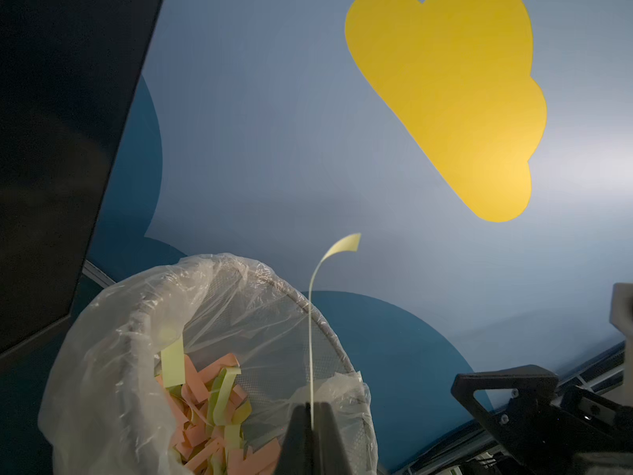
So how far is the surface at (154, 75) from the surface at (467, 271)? Around 576 mm, point to point.
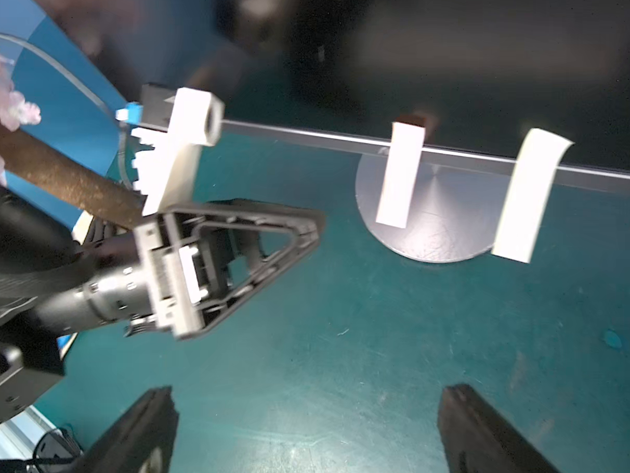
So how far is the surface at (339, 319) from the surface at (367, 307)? Around 37 mm, point to point.
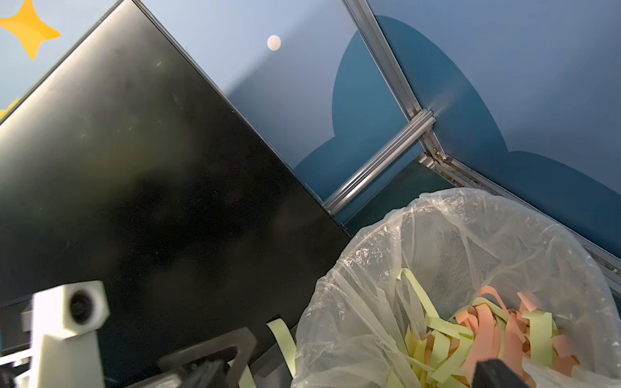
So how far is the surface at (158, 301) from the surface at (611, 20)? Around 500 mm, point to point.
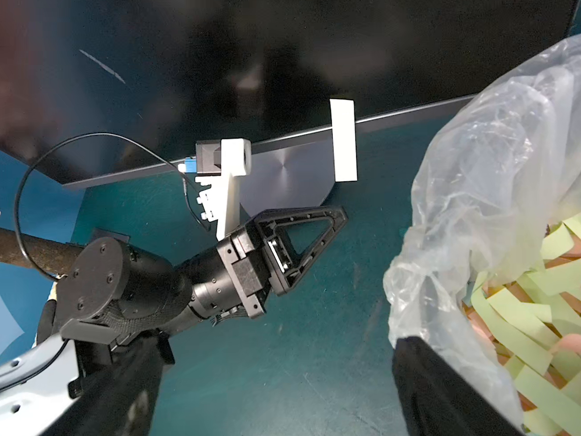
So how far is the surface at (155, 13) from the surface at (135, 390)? Around 224 mm, point to point.
